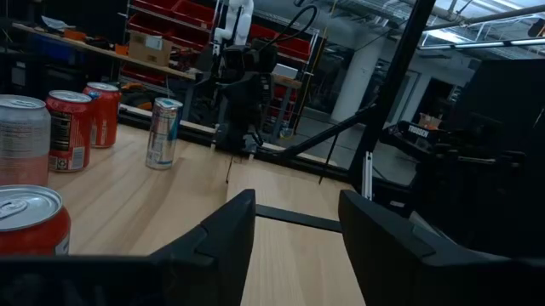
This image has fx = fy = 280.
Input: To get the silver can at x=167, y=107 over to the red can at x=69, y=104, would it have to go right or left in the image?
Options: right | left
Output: left
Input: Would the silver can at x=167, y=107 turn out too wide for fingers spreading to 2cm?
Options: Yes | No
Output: Yes
